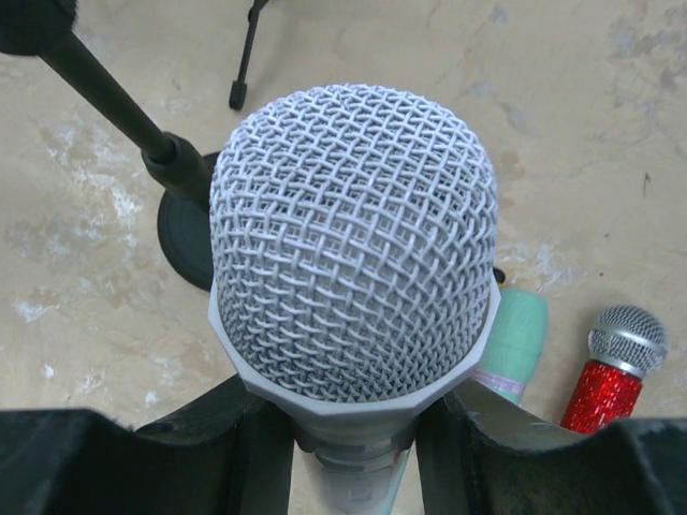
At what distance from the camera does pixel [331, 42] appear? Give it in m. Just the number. 0.384
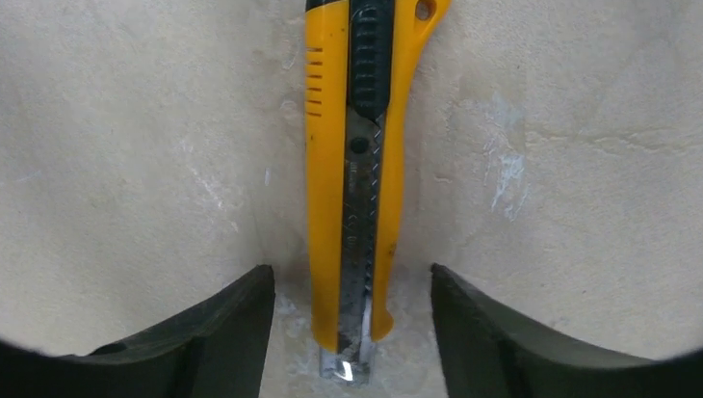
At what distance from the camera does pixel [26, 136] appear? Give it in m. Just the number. 0.129
